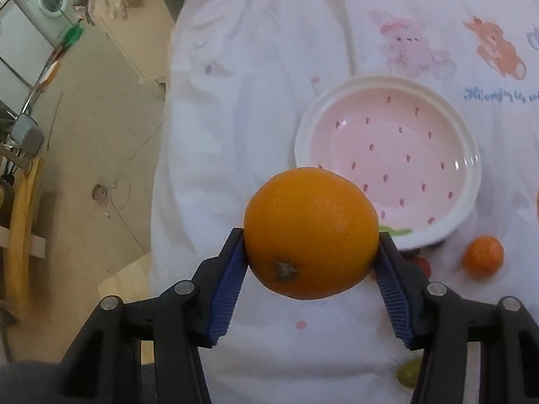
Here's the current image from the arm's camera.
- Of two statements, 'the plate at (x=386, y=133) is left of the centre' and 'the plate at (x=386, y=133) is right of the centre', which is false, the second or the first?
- the first
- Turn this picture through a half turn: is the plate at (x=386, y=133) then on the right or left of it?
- left
